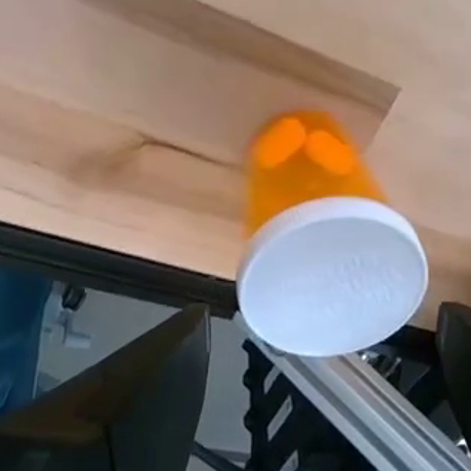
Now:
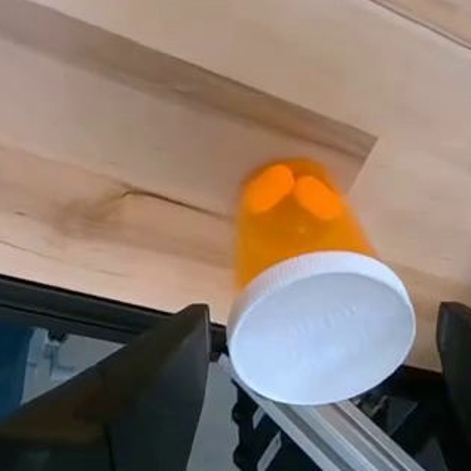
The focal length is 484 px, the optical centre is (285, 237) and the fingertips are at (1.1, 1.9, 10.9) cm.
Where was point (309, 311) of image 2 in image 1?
[320, 257]
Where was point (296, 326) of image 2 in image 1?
[306, 274]
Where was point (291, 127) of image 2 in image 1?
[310, 76]
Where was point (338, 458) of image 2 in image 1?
[351, 415]
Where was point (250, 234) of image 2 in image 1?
[261, 185]
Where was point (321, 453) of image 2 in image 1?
[335, 410]
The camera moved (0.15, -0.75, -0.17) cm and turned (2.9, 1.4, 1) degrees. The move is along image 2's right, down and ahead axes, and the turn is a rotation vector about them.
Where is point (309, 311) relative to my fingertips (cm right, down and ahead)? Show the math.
Match in image 1: (320, 257)
Lens distortion: small
With the camera's turn undone = (320, 257) rotated by (-2.9, -1.4, -1) degrees = (309, 281)
Disparity in y = 281 - 311 = -30 px
Pixels from centre = 281 - 237 = 44 px
Depth = (focal length * move down - pixels from centre * move ahead) / disparity = (484 * (-0.75) - 44 * (-0.17)) / (-30) = (-363 - (-7.48)) / (-30) = -355.52 / (-30) = 11.9 cm
Right of the camera = (x - centre x) * depth / focal length = (309 - 285) * 11.9 / 484 = 0.6 cm
Down from the camera = (y - centre y) * depth / focal length = (311 - 237) * 11.9 / 484 = 1.8 cm
From the fingertips = (right, down, depth) - fingertips = (0.6, 1.8, 11.9) - (1.1, 1.9, 10.9) = (-0.5, -0.1, 1.0) cm
If I closed now, would that point be between the fingertips? maybe
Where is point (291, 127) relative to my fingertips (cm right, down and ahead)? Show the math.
Match in image 1: (310, 76)
Lens distortion: small
With the camera's turn undone = (310, 76) rotated by (-2.9, -1.4, -1) degrees = (295, 103)
Disparity in y = 103 - 127 = -24 px
Pixels from centre = 103 - 237 = -134 px
Depth = (focal length * move down - pixels from centre * move ahead) / disparity = (484 * (-0.75) - (-134) * (-0.17)) / (-24) = (-363 - 22.78) / (-24) = -385.78 / (-24) = 16.1 cm
Right of the camera = (x - centre x) * depth / focal length = (291 - 285) * 16.1 / 484 = 0.2 cm
Down from the camera = (y - centre y) * depth / focal length = (127 - 237) * 16.1 / 484 = -3.7 cm
From the fingertips = (right, down, depth) - fingertips = (0.2, -3.7, 16.1) - (1.1, 1.9, 10.9) = (-0.9, -5.6, 5.2) cm
If I closed now, would that point be between the fingertips? no
